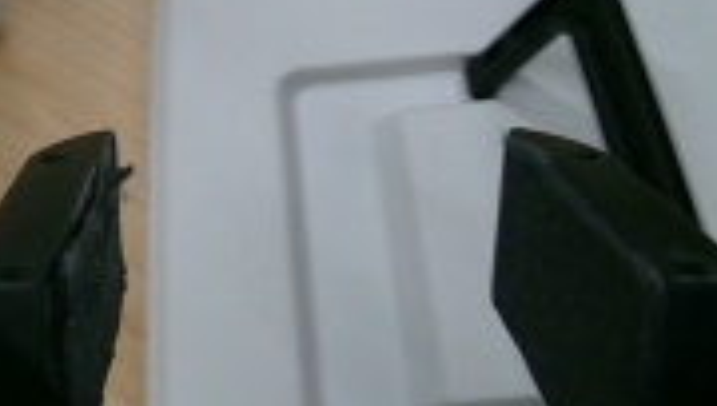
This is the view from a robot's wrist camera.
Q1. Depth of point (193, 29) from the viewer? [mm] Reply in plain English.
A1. The estimated depth of point (193, 29) from the camera is 247 millimeters.

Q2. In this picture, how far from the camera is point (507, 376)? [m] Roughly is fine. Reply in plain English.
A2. Point (507, 376) has a depth from the camera of 0.20 meters.

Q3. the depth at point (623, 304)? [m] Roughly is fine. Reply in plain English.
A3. From the viewpoint of this photo, point (623, 304) is 0.08 meters away.

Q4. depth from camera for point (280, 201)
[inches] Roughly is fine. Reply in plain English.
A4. The camera is separated from point (280, 201) by 9 inches.

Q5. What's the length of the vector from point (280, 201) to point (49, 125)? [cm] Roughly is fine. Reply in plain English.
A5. Point (49, 125) lies at a distance from point (280, 201) of about 9 centimeters.

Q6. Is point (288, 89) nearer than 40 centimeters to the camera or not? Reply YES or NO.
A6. YES.

